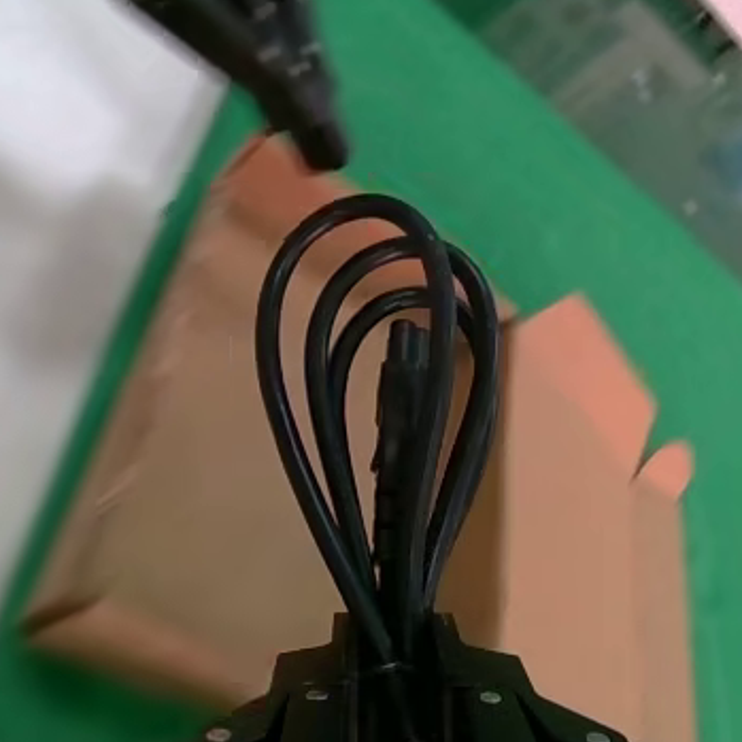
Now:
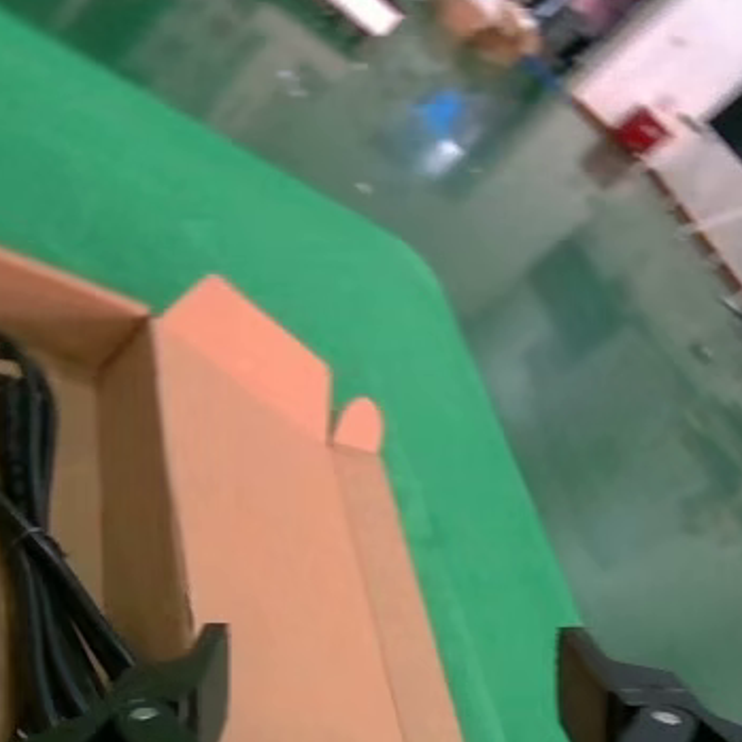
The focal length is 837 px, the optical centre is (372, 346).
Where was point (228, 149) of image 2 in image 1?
[597, 162]
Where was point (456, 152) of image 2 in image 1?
out of view
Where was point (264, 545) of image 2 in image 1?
[565, 561]
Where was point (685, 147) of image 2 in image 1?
out of view
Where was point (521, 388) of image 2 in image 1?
out of view
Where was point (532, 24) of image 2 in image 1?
out of view
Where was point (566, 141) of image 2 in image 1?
out of view
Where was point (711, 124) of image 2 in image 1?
out of view
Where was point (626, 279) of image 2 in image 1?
out of view
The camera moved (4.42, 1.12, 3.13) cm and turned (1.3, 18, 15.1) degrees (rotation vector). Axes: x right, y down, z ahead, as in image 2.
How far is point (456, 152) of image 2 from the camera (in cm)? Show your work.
Match in image 1: out of view, so can't triangulate
Depth ≈ 428.0 cm
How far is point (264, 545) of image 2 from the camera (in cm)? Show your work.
Match in image 1: (565, 561)
Lens distortion: small
Corrected for the turn = (565, 561) rotated by (-1.3, -18, -15.1) degrees = (352, 552)
Disparity in x = 352 - 264 = 88 px
Pixels from centre = 352 - 372 = -20 px
Depth = (focal length · move right - pixels from centre · move ahead) / disparity = (837 · 4.42 - (-20) · 3.13) / 88 = (3699.54 - (-62.6)) / 88 = 3762.14 / 88 = 42.8 cm
